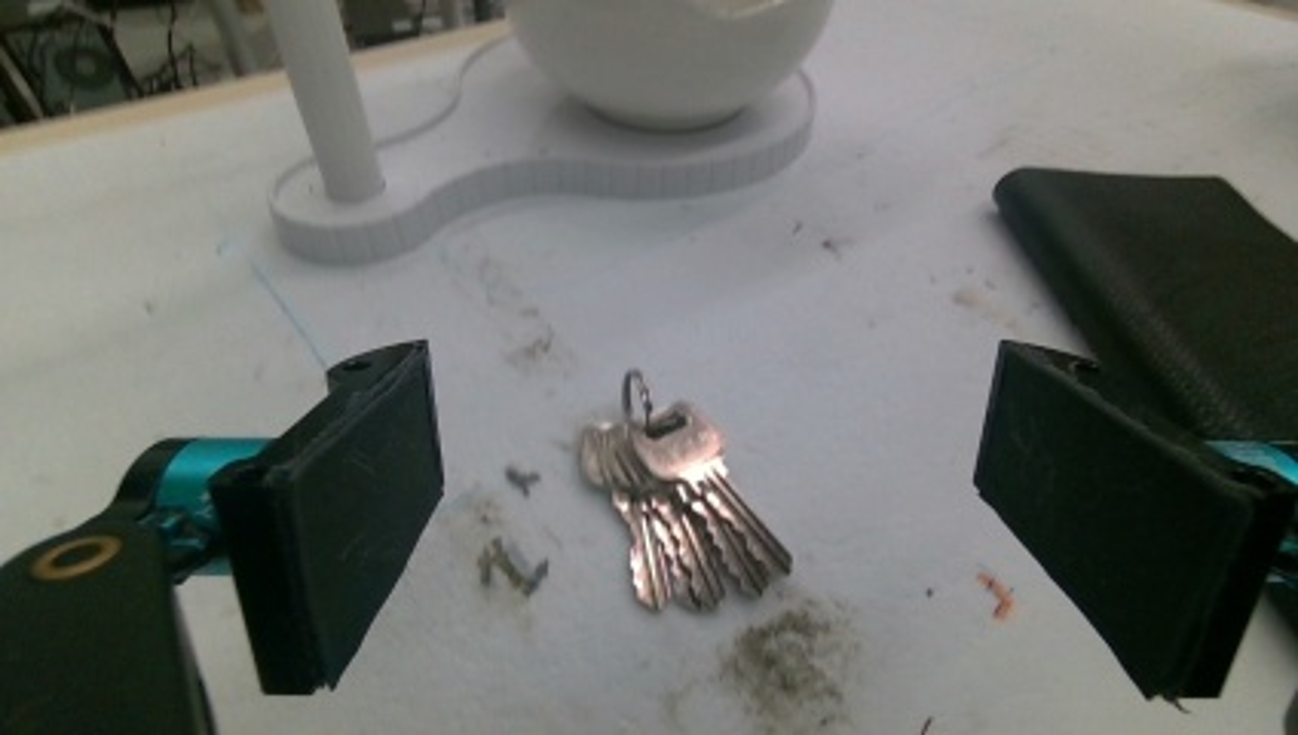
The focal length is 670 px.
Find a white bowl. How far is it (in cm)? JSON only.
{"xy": [665, 62], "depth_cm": 23.5}
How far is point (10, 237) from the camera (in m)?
0.232
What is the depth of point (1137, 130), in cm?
33.3
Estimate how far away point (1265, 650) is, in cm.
14.9
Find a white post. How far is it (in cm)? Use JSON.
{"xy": [316, 93], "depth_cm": 20.8}
